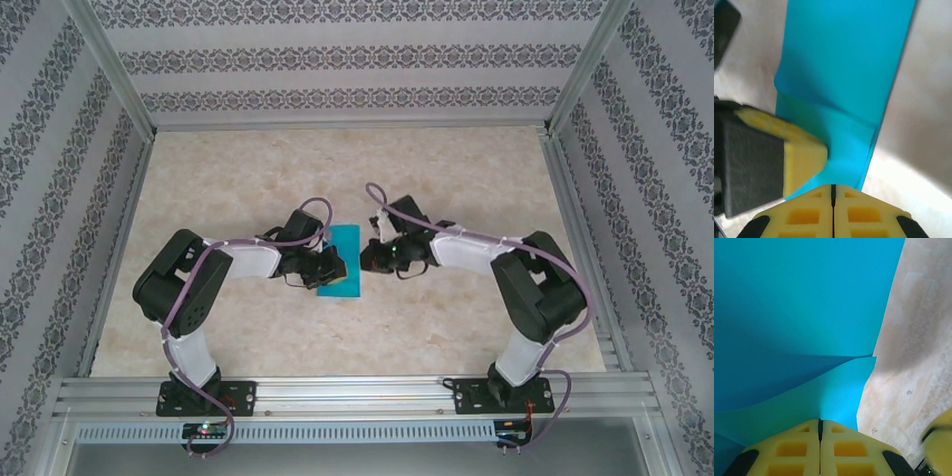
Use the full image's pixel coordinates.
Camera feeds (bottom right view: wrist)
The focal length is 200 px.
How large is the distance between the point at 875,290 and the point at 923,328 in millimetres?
75

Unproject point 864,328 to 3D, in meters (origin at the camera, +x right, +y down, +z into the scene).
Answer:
(0.015, -0.014, 0.094)

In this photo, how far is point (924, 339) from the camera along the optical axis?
6.29 inches

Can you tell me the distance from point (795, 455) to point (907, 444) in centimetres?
22.0

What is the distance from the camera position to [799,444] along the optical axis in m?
0.071

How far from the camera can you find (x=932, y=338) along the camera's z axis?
0.565 ft

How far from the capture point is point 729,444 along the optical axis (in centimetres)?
6.2

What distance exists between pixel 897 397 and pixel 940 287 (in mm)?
88

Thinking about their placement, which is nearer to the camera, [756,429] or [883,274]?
[756,429]

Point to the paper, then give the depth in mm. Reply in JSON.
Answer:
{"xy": [762, 312], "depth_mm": 55}

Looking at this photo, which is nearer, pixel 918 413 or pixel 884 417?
pixel 884 417

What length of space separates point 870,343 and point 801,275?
0.055 metres

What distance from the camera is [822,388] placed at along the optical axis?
0.087 meters

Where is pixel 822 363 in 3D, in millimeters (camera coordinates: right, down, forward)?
(-4, 3, 82)

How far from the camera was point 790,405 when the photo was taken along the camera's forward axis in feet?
0.251

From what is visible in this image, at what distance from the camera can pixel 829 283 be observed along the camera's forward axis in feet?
0.228

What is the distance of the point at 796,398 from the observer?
0.078 m

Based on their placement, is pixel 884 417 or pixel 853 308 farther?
pixel 884 417
